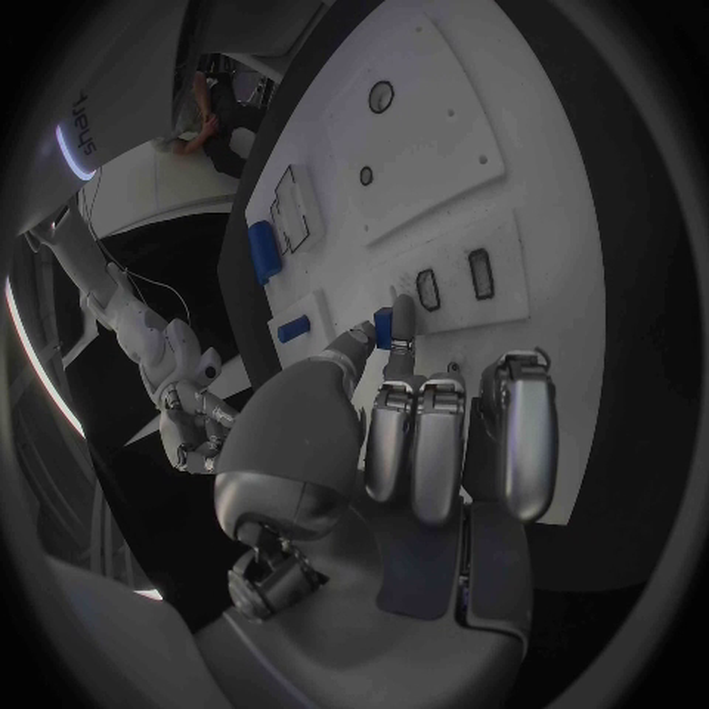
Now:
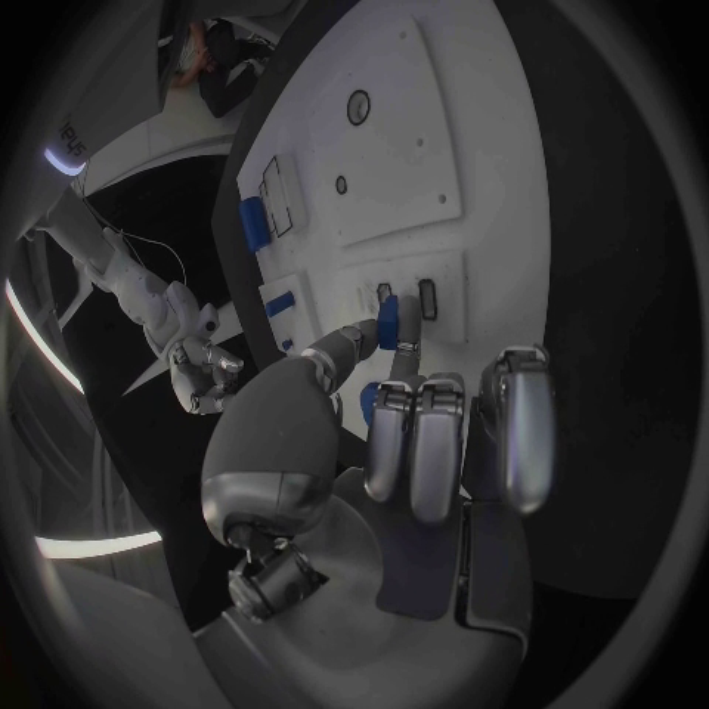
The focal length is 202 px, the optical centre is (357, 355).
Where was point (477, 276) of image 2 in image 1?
[530, 237]
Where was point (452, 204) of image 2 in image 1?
[495, 162]
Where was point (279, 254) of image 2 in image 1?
[292, 279]
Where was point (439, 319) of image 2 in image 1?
[497, 294]
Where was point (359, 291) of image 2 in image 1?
[393, 290]
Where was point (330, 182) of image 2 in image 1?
[352, 177]
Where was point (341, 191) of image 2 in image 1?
[367, 182]
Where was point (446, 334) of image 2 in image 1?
[507, 311]
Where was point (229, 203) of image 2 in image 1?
[237, 238]
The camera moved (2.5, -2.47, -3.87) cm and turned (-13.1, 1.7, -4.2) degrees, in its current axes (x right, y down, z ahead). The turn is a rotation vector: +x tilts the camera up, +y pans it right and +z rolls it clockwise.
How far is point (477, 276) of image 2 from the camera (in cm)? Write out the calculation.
In image 1: (530, 237)
Lens distortion: too large to triangulate
Depth by eye ≈ 11.0 cm
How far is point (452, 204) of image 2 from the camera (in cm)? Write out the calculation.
In image 1: (495, 162)
Lens distortion: too large to triangulate
Depth by eye ≈ 9.6 cm
